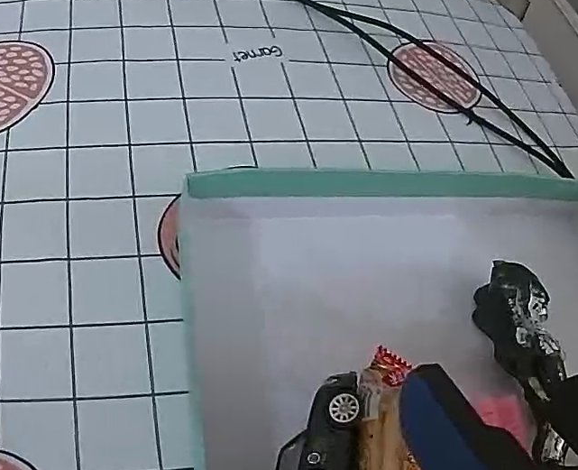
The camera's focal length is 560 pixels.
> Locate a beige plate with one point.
I can't spot any beige plate.
> Where in the image do you see the teal-rimmed white tray, and how far from the camera (in inches)?
(371,183), 9.4 inches
